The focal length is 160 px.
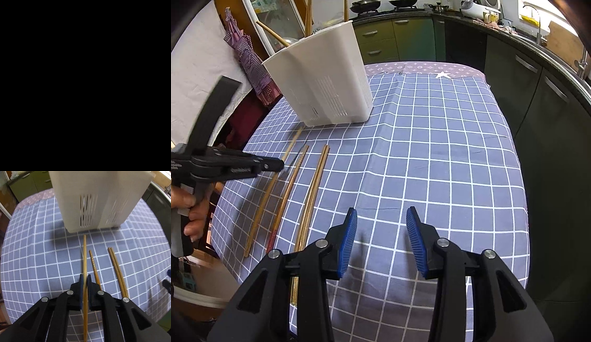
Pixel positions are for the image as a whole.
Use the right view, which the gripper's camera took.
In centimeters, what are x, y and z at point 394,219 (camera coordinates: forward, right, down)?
(16.5, 1.6, 4.8)

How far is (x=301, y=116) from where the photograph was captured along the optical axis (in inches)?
10.17

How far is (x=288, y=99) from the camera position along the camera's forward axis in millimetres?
220

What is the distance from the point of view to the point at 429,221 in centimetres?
15.6

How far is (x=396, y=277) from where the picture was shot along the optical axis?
133 millimetres

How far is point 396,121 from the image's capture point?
23.7 centimetres

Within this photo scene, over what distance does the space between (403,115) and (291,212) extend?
22.2 cm

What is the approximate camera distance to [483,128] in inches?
7.84

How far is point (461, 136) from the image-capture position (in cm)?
20.1

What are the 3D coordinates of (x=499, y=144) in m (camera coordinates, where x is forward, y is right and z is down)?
(0.179, 0.169, -0.041)

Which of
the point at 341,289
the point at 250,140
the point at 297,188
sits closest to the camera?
the point at 341,289

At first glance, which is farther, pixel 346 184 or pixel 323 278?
pixel 346 184

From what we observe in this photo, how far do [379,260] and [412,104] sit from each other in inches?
9.44

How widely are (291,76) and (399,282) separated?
29.0 cm

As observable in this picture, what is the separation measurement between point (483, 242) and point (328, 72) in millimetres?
268

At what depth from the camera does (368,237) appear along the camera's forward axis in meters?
0.16

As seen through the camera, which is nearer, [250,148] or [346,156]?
[346,156]
